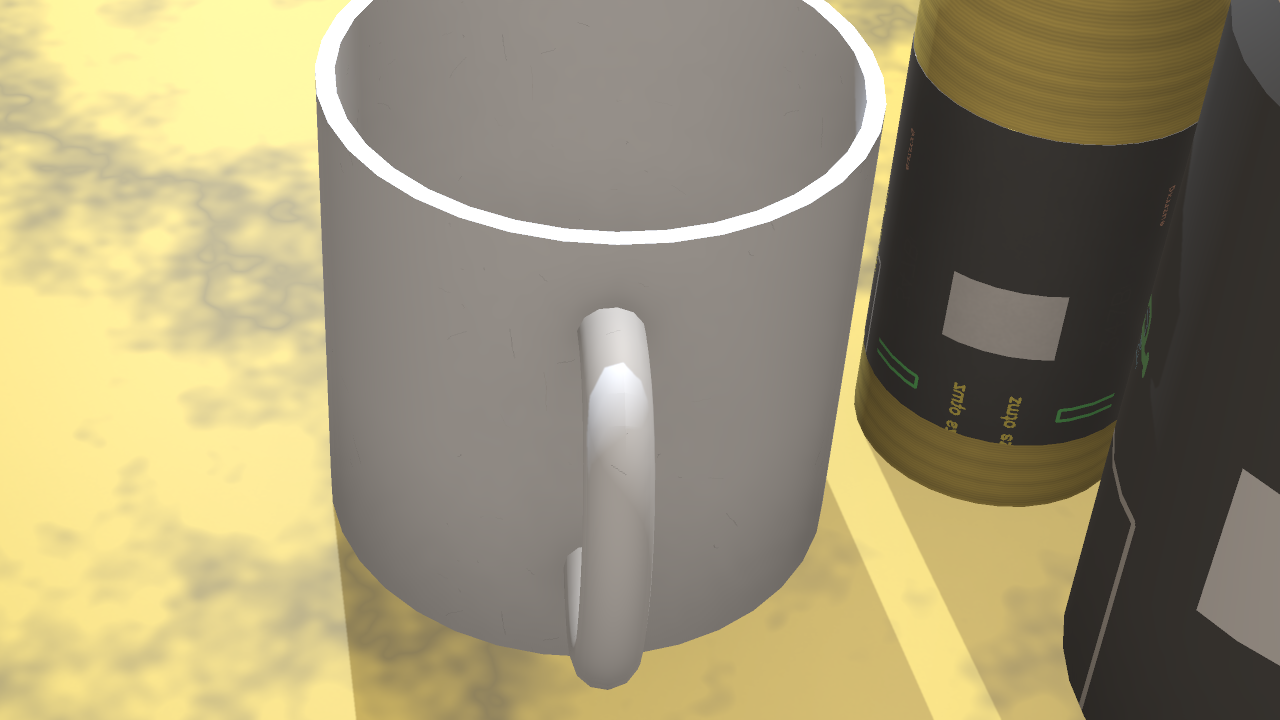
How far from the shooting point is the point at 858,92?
1.133 feet

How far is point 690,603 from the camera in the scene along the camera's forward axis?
357 millimetres

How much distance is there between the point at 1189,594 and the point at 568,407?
0.094 metres

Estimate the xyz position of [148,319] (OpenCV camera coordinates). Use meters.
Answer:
(-0.094, -0.008, 0.418)

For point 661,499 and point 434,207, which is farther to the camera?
point 661,499

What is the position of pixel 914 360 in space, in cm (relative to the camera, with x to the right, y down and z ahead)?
(4.8, 0.0, 38.2)

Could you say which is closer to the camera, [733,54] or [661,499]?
[661,499]

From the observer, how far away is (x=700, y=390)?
0.326 meters

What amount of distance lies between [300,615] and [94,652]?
3.4 centimetres

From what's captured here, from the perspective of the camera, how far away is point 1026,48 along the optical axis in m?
0.335

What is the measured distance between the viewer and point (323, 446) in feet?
1.291

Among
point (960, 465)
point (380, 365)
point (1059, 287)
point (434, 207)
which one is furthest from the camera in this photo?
point (960, 465)

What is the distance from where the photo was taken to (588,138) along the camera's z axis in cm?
39.5

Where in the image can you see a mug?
(543, 306)

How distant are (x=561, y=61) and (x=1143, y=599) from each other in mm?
139

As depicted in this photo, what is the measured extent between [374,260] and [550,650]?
0.247 ft

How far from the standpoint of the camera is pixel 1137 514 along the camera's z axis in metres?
0.321

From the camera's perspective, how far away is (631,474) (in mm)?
294
